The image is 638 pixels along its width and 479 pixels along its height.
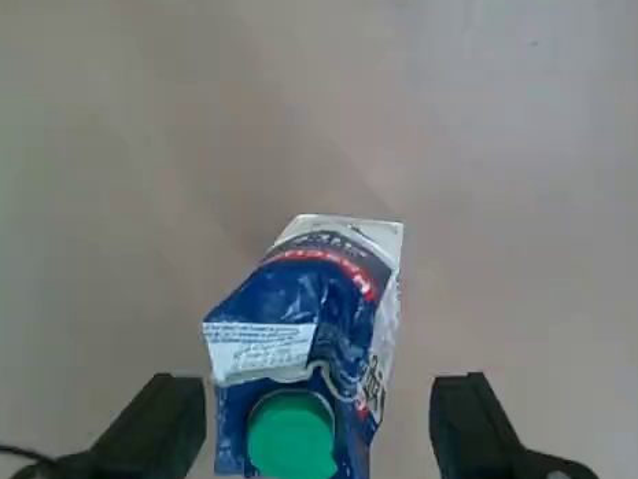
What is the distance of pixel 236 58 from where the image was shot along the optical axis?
0.355m

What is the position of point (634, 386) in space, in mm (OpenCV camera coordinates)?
(223, 104, 362)

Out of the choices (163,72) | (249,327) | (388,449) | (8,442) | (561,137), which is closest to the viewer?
(249,327)

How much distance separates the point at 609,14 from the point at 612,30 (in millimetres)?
10

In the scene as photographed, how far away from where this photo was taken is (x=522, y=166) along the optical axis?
34.4cm

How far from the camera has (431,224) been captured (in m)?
0.359

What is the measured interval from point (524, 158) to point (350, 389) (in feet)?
0.750

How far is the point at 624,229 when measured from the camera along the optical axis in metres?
0.343

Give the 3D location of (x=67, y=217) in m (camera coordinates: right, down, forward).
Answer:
(-0.180, -0.016, 0.392)

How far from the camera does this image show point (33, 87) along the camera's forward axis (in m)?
0.376

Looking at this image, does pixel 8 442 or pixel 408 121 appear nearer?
pixel 408 121

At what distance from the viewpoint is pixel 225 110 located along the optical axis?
362mm

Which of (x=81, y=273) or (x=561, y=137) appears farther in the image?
(x=81, y=273)

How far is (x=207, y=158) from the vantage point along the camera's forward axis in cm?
37.0

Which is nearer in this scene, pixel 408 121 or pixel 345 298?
pixel 345 298

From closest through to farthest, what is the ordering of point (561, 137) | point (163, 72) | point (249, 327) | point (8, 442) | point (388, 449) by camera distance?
point (249, 327) → point (561, 137) → point (163, 72) → point (388, 449) → point (8, 442)

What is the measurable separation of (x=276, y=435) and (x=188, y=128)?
24.6cm

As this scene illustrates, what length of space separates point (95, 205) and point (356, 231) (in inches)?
8.09

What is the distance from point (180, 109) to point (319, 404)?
25.2cm

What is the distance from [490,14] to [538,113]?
7.1 centimetres

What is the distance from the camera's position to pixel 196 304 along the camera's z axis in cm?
39.2

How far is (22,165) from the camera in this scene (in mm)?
389

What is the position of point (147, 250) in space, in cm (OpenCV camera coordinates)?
(-12.2, 0.7, 38.9)
